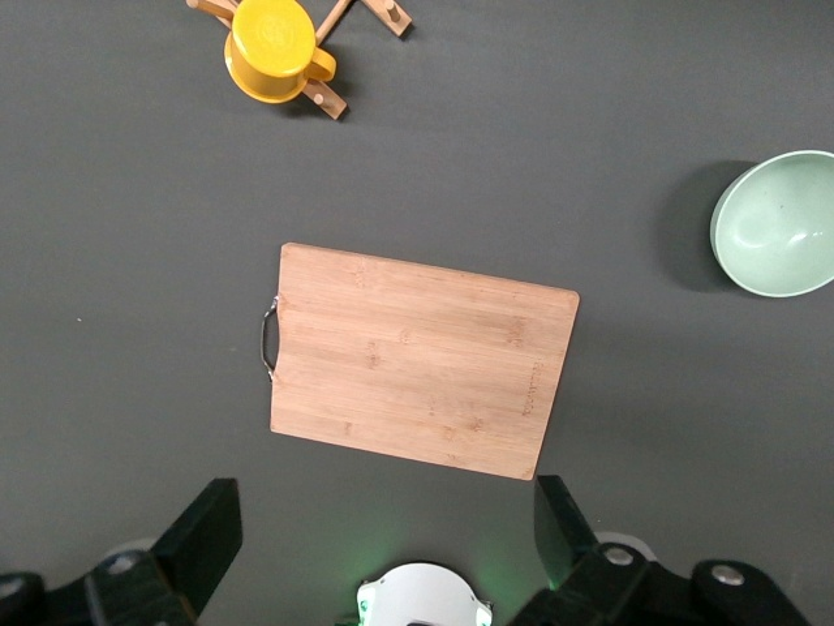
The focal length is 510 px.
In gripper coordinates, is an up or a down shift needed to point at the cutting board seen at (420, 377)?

down

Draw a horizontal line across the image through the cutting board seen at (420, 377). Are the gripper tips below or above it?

below

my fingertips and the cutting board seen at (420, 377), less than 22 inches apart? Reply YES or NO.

YES

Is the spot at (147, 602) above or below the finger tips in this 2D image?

below

